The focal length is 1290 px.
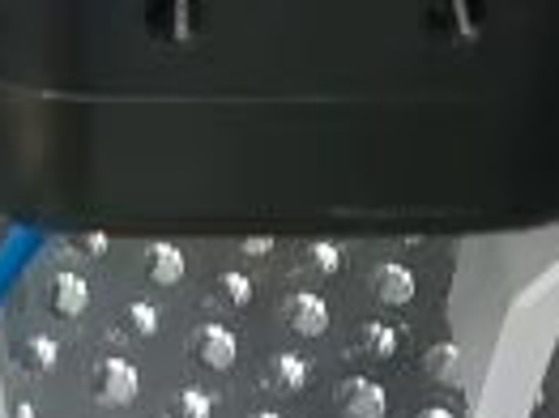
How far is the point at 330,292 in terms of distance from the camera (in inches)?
9.68

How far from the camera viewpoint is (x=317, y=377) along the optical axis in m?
0.232

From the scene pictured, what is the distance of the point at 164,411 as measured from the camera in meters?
0.221

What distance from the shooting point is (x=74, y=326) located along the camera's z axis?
22.7cm

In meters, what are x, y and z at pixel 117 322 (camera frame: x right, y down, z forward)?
(-0.029, 0.020, 0.230)

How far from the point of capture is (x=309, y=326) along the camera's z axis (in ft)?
0.786

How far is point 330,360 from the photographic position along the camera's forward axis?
0.235 m

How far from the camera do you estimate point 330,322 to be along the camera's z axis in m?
0.241

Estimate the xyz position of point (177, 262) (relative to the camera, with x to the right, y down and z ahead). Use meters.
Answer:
(-0.019, 0.010, 0.241)

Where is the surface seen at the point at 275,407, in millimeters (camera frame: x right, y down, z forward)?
(-1, 35, 226)

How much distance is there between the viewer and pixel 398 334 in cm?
24.3

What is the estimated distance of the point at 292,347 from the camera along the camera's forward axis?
0.772 ft
